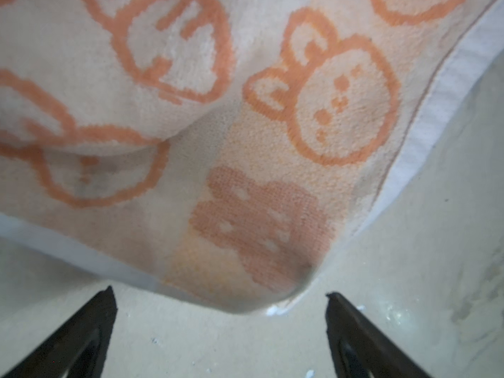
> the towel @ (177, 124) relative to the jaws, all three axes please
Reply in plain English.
About 0.6 inches to the left, 2.5 inches up and 1.0 inches forward.
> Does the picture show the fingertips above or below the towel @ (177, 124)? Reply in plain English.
The fingertips appear below the towel @ (177, 124) in the picture.
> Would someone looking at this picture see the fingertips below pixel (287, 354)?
No.
